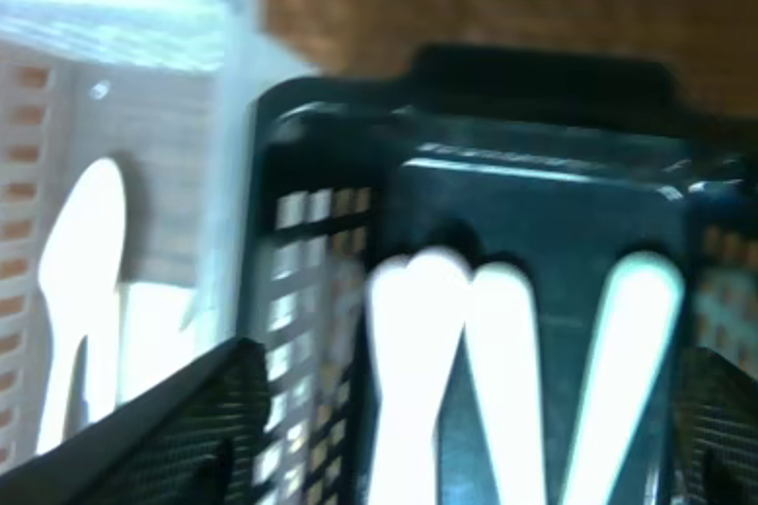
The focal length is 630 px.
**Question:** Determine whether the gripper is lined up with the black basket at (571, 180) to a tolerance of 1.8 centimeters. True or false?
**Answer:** false

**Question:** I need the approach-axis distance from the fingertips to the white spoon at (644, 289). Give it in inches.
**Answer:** 3.6 inches

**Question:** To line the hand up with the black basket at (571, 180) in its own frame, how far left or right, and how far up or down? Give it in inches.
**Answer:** 1.3 inches to the right / 0.8 inches down

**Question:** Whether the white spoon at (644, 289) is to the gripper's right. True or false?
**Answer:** true

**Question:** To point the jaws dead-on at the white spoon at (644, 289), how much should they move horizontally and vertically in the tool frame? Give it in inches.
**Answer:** 2.1 inches to the right / 1.8 inches down

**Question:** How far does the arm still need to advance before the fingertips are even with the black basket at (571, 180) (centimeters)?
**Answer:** 11.5 centimeters

